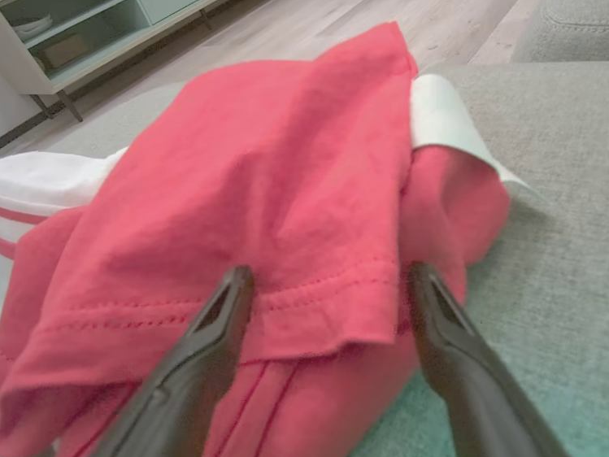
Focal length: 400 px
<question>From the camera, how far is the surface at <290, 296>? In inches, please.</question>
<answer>4 inches</answer>
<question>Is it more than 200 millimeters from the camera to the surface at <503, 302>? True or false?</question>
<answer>False</answer>
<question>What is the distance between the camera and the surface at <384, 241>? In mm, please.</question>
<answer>89 millimeters</answer>
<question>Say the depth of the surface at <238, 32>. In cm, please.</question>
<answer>207 centimeters</answer>
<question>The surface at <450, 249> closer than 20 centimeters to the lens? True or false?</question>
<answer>True</answer>
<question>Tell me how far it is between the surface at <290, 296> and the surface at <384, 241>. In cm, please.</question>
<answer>3 centimeters</answer>
